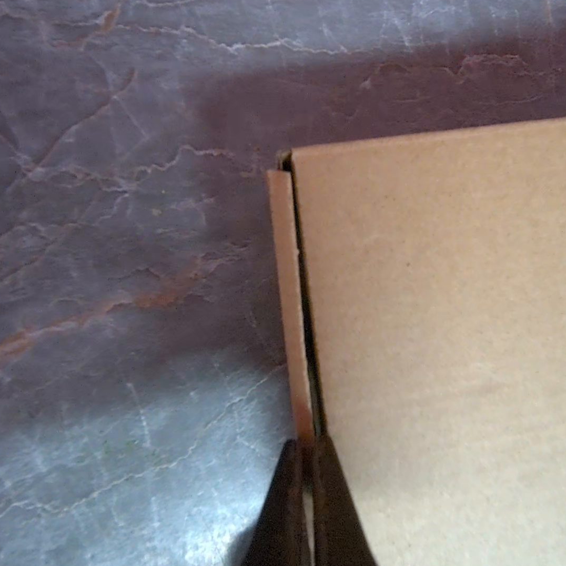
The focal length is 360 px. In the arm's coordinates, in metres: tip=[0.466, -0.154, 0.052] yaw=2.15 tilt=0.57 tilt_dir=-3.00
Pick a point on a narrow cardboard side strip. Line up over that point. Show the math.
Narrow cardboard side strip: at (289, 223)
Where the gripper would land: (275, 405)
Offset right in the image ≈ -0.005 m (as if seen from straight overhead; perspective puts the point's pixel right of the landing spot)
Offset up in the image ≈ 0.058 m
Image right, in the arm's axes = (cos(yaw), sin(yaw)) = (cos(2.15), sin(2.15)) = (-0.547, 0.837)
Image up, in the arm's axes = (-sin(yaw), cos(yaw)) = (-0.837, -0.547)
Move = offset right × image right + offset up × image up = -0.005 × (-0.547, 0.837) + 0.058 × (-0.837, -0.547) = (-0.046, -0.036) m
Goal = tip + move = (0.466, -0.154) + (-0.046, -0.036) = (0.420, -0.190) m
Length of the move = √((-0.046)² + (-0.036)²) = 0.058 m
Lined up before moving (within 0.02 m)? 0.058 ≥ 0.02, so no
